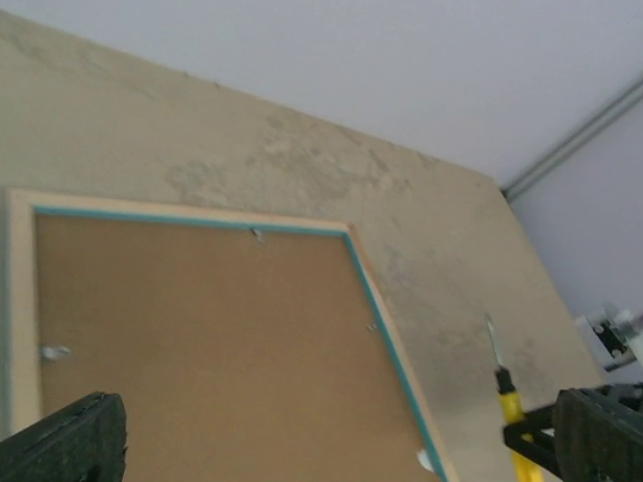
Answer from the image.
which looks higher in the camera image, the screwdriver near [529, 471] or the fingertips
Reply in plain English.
In the camera image, the fingertips appear higher than the screwdriver near [529, 471].
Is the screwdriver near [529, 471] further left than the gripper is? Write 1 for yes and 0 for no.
0
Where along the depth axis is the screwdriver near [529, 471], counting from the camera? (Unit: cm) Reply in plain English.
I'd estimate 35.7 centimetres.
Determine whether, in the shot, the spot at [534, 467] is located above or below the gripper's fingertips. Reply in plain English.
The spot at [534, 467] appears below the gripper's fingertips in the shot.
